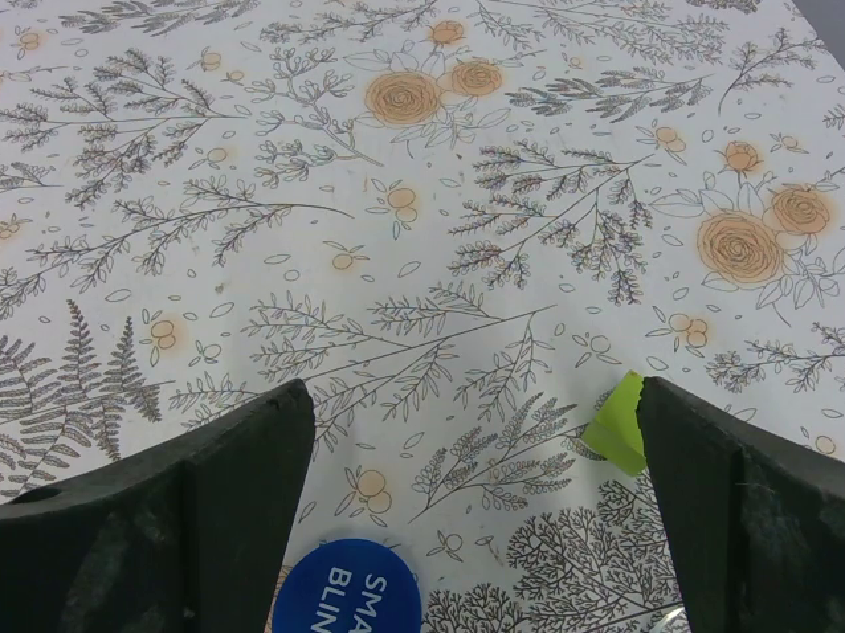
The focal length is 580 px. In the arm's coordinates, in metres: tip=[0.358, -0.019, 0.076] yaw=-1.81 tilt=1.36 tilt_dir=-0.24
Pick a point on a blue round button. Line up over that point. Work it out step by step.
Blue round button: at (348, 589)
Spot straight below the gripper: (471, 461)
Offset right in the picture ≈ -0.041 m
Offset up in the picture ≈ -0.044 m
Picture right, in the arm's axes = (cos(yaw), sin(yaw)) = (cos(-1.81), sin(-1.81)) = (-0.237, -0.972)
Picture up, in the arm's axes = (-sin(yaw), cos(yaw)) = (0.972, -0.237)
Move = offset right * picture right + offset up * picture up = -0.041 * (-0.237, -0.972) + (-0.044) * (0.972, -0.237) = (-0.033, 0.050) m
Target = tip + move = (0.358, -0.019) + (-0.033, 0.050) = (0.325, 0.031) m
Distance to move = sqrt((-0.033)^2 + 0.050^2) = 0.060 m
Lined up before the move (within 0.02 m)? 0.060 >= 0.02, so no
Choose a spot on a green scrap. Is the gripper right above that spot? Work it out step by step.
Green scrap: at (617, 424)
Spot straight below the gripper: (471, 461)
Offset right in the picture ≈ 0.050 m
Offset up in the picture ≈ 0.007 m
Picture right, in the arm's axes = (cos(yaw), sin(yaw)) = (cos(-1.81), sin(-1.81)) = (-0.237, -0.972)
Picture up, in the arm's axes = (-sin(yaw), cos(yaw)) = (0.972, -0.237)
Move = offset right * picture right + offset up * picture up = 0.050 * (-0.237, -0.972) + 0.007 * (0.972, -0.237) = (-0.005, -0.050) m
Target = tip + move = (0.358, -0.019) + (-0.005, -0.050) = (0.353, -0.069) m
Distance to move = sqrt((-0.005)^2 + (-0.050)^2) = 0.050 m
Lined up (within 0.02 m)? 0.050 >= 0.02, so no
